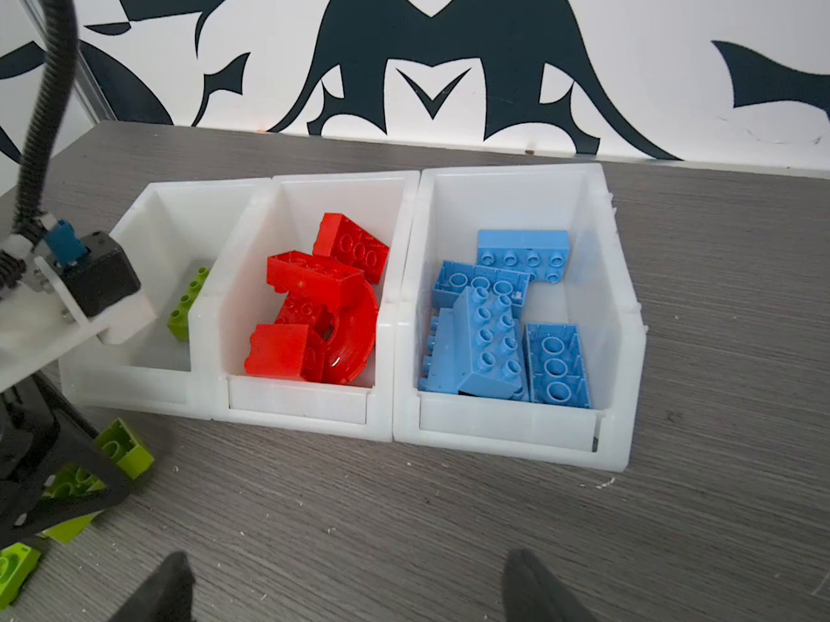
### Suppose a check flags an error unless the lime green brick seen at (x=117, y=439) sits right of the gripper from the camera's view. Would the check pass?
No

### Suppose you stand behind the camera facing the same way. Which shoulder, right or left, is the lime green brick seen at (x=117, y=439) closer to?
Left

